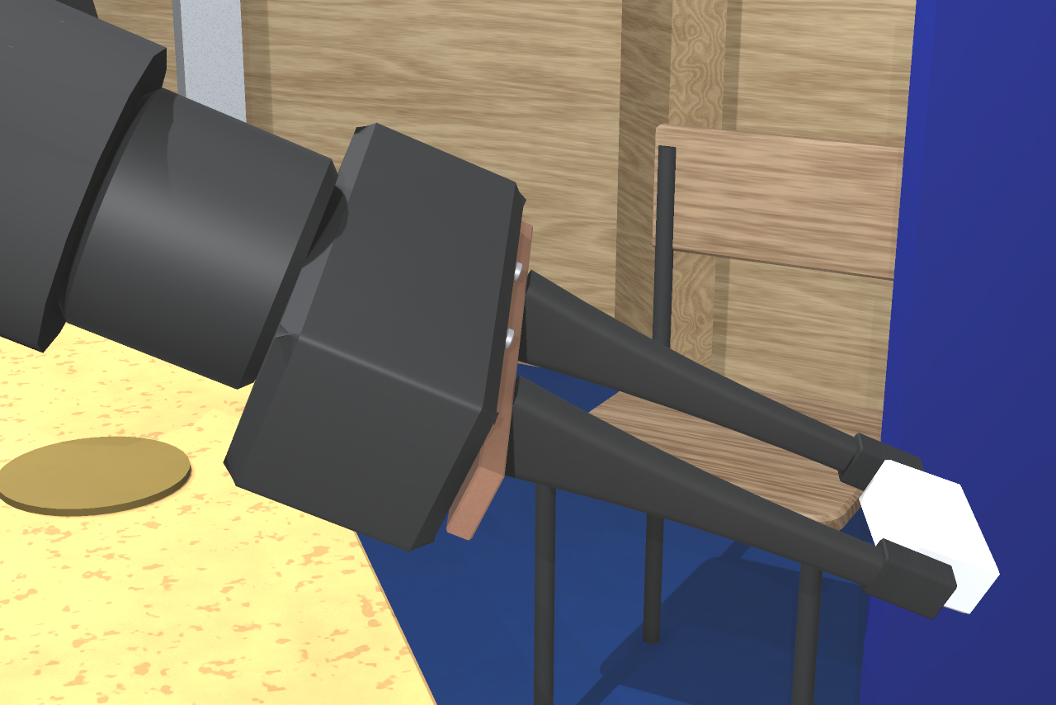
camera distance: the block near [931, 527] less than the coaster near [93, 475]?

Yep

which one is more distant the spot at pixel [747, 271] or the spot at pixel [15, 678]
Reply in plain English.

My answer is the spot at pixel [747, 271].

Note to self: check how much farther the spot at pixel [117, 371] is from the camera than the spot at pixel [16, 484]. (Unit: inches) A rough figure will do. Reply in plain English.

7 inches behind.

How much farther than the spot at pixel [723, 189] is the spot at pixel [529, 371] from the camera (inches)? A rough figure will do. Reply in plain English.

The spot at pixel [529, 371] sits 61 inches further back.

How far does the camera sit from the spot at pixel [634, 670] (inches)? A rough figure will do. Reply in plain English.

Around 99 inches.

